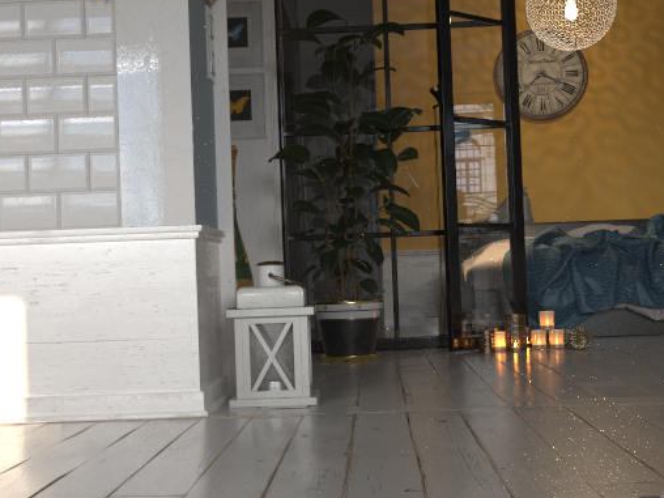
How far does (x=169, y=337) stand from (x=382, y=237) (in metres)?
2.89

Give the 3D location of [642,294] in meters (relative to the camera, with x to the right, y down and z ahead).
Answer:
(1.80, 0.27, 6.69)

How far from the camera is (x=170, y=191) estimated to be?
3606 millimetres

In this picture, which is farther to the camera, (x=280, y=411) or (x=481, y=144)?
(x=481, y=144)

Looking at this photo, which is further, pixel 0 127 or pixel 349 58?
pixel 349 58

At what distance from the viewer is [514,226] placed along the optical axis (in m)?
6.30

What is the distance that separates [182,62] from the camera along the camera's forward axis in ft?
11.9

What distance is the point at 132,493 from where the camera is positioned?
2337mm

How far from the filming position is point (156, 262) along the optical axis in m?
3.63

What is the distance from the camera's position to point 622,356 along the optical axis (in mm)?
5353

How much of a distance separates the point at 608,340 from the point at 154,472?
4.38 m

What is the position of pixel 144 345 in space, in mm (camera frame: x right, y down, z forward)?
(-586, 302, 3623)

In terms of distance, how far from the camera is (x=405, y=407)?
362 centimetres

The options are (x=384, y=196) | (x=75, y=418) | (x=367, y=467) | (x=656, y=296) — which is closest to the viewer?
(x=367, y=467)

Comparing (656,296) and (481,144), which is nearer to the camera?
(481,144)

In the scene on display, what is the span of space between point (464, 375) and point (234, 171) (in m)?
1.97

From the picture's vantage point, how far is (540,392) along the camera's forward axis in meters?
3.92

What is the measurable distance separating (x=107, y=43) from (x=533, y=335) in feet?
10.2

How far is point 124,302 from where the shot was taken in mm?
3628

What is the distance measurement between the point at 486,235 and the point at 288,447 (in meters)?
3.45

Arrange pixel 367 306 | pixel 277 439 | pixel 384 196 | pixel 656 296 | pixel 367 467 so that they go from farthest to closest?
pixel 656 296, pixel 384 196, pixel 367 306, pixel 277 439, pixel 367 467

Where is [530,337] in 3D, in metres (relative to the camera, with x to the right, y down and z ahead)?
(1.17, 0.53, 6.84)

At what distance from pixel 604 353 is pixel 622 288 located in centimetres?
122
